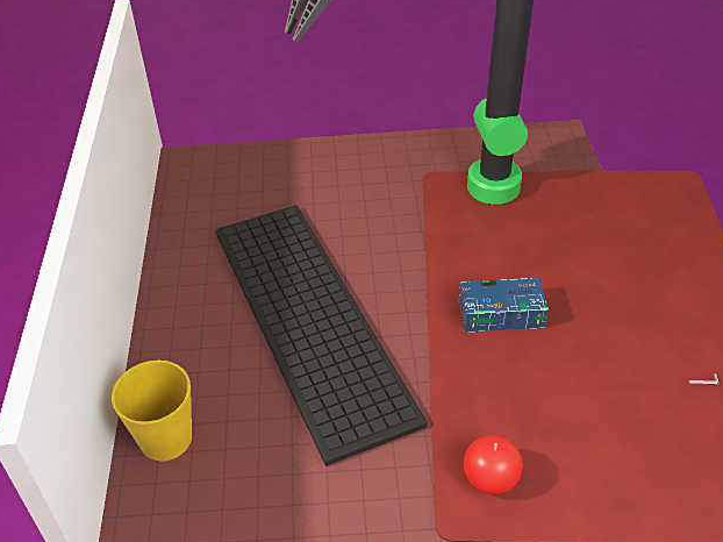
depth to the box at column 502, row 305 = 111.7 cm
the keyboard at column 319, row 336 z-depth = 111.6 cm
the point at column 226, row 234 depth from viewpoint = 125.8 cm
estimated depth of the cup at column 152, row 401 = 102.6 cm
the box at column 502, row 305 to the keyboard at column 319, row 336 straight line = 23.9 cm
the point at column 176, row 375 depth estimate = 99.7 cm
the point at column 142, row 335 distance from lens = 114.5 cm
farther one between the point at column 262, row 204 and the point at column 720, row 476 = The point at column 262, row 204
